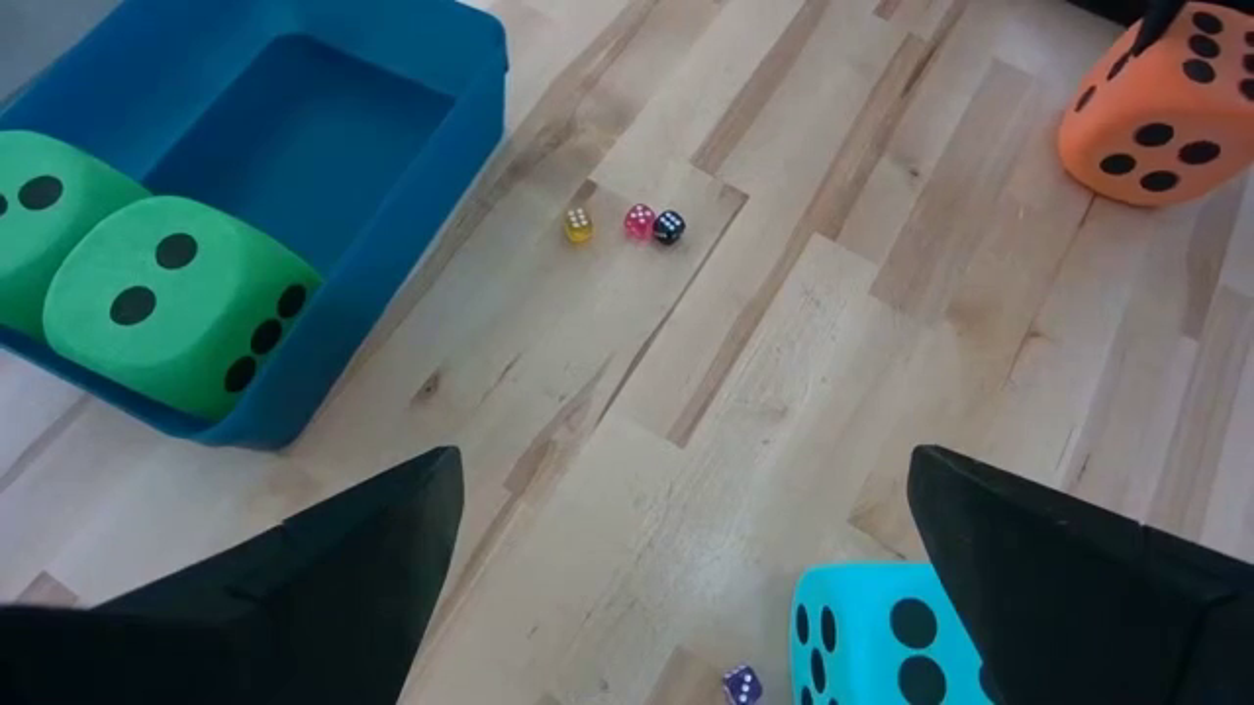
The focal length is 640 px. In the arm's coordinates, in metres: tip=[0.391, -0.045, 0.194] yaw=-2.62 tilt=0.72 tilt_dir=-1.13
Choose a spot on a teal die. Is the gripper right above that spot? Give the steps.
Teal die: pixel (882, 647)
Going straight down, the gripper lands at: (626, 554)
Gap right in the image ≈ 0.086 m
Gap up in the image ≈ -0.038 m
Image right, in the arm's axes = (cos(yaw), sin(yaw)) = (cos(-2.62), sin(-2.62)) = (-0.867, -0.498)
Image up, in the arm's axes = (-sin(yaw), cos(yaw)) = (0.498, -0.867)
Move = gap right · image right + gap up · image up = 0.086 · (-0.867, -0.498) + (-0.038) · (0.498, -0.867) = (-0.093, -0.010) m
New position = tip + move = (0.391, -0.045) + (-0.093, -0.010) = (0.298, -0.055) m
Length of the move = √((-0.093)² + (-0.010)²) = 0.094 m
Lined up (within 0.02 m)? 0.094 ≥ 0.02, so no
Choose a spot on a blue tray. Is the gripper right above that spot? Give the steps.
Blue tray: pixel (298, 110)
Going straight down, the gripper lands at: (626, 554)
Gap right in the image ≈ -0.201 m
Gap up in the image ≈ 0.258 m
Image right, in the arm's axes = (cos(yaw), sin(yaw)) = (cos(-2.62), sin(-2.62)) = (-0.867, -0.498)
Image up, in the arm's axes = (-sin(yaw), cos(yaw)) = (0.498, -0.867)
Move = gap right · image right + gap up · image up = -0.201 · (-0.867, -0.498) + 0.258 · (0.498, -0.867) = (0.303, -0.124) m
New position = tip + move = (0.391, -0.045) + (0.303, -0.124) = (0.694, -0.169) m
Length of the move = √(0.303² + (-0.124)²) = 0.327 m
Lined up (within 0.02 m)? 0.327 ≥ 0.02, so no
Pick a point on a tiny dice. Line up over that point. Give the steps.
Tiny dice: pixel (577, 226)
Going straight down, the gripper lands at: (626, 554)
Gap right in the image ≈ -0.029 m
Gap up in the image ≈ 0.176 m
Image right, in the arm's axes = (cos(yaw), sin(yaw)) = (cos(-2.62), sin(-2.62)) = (-0.867, -0.498)
Image up, in the arm's axes = (-sin(yaw), cos(yaw)) = (0.498, -0.867)
Move = gap right · image right + gap up · image up = -0.029 · (-0.867, -0.498) + 0.176 · (0.498, -0.867) = (0.113, -0.138) m
New position = tip + move = (0.391, -0.045) + (0.113, -0.138) = (0.504, -0.183) m
Length of the move = √(0.113² + (-0.138)²) = 0.178 m
Lined up to begin with (within 0.02 m)? 0.178 ≥ 0.02, so no
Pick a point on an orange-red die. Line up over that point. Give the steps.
Orange-red die: pixel (1157, 134)
Going straight down, the gripper lands at: (626, 554)
Gap right in the image ≈ 0.291 m
Gap up in the image ≈ 0.219 m
Image right, in the arm's axes = (cos(yaw), sin(yaw)) = (cos(-2.62), sin(-2.62)) = (-0.867, -0.498)
Image up, in the arm's axes = (-sin(yaw), cos(yaw)) = (0.498, -0.867)
Move = gap right · image right + gap up · image up = 0.291 · (-0.867, -0.498) + 0.219 · (0.498, -0.867) = (-0.143, -0.335) m
New position = tip + move = (0.391, -0.045) + (-0.143, -0.335) = (0.248, -0.380) m
Length of the move = √((-0.143)² + (-0.335)²) = 0.364 m
Lined up to begin with (within 0.02 m)? 0.364 ≥ 0.02, so no
